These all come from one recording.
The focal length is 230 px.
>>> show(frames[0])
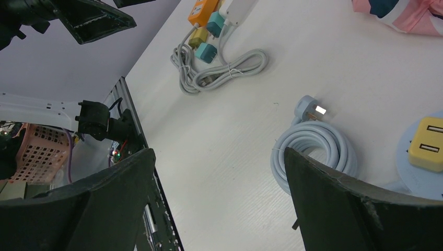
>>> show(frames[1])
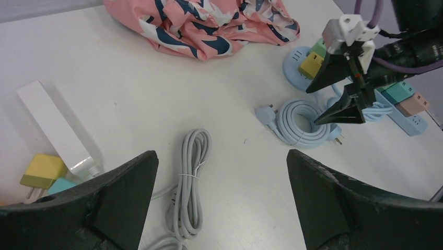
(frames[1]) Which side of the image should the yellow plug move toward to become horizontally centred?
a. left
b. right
a

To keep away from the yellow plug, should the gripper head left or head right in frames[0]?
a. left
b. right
a

